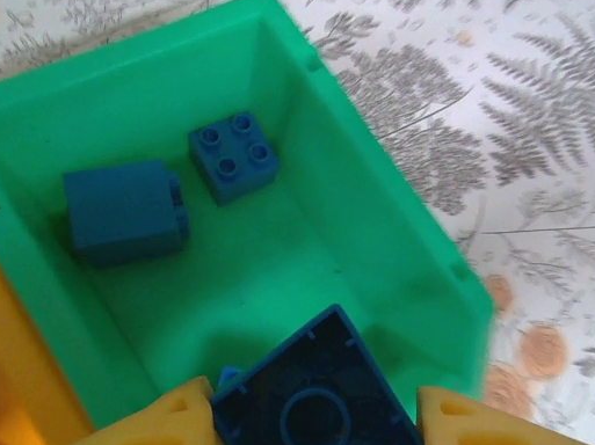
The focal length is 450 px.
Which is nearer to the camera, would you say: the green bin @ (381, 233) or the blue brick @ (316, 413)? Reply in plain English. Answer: For the green bin @ (381, 233) versus the blue brick @ (316, 413), closer to the camera is the blue brick.
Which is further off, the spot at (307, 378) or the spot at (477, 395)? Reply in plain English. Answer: Between the spot at (307, 378) and the spot at (477, 395), the object deeper in the scene is the spot at (477, 395).
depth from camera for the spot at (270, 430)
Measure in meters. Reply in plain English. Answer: Relative to the camera, the spot at (270, 430) sits at a depth of 0.078m.
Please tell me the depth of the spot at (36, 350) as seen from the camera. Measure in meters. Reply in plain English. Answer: The depth at the spot at (36, 350) is 0.119m.
